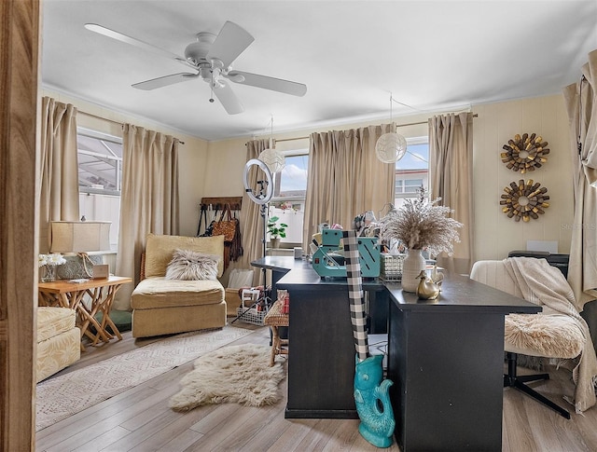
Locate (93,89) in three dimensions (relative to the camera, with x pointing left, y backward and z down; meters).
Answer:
(2.06, -3.38, -1.37)

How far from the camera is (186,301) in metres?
3.35

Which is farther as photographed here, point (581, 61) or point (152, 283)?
point (152, 283)

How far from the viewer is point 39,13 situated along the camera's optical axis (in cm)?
65

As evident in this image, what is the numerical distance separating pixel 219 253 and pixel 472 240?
297cm

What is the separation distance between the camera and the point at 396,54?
260 cm

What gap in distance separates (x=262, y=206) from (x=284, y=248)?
2.71ft

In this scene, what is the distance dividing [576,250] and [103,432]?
3.51 metres

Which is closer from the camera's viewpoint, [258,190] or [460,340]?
[460,340]

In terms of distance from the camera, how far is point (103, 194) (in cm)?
401

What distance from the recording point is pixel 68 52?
2.68 m

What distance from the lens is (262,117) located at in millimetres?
4199

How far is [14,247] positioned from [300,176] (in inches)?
163

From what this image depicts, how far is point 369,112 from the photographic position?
3.87m

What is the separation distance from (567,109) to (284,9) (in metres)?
2.56

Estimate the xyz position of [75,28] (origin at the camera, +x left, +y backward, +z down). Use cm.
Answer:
(157, -236, -139)

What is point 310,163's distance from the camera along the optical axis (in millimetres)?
4312

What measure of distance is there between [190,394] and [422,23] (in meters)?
2.85

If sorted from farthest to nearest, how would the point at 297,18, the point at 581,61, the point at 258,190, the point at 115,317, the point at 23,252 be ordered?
the point at 258,190, the point at 115,317, the point at 581,61, the point at 297,18, the point at 23,252

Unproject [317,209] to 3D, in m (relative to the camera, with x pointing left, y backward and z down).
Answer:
(-0.24, -4.22, -0.21)

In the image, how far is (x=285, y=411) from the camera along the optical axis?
1935mm

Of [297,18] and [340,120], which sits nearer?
[297,18]

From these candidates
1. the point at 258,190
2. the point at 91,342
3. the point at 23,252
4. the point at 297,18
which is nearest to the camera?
the point at 23,252
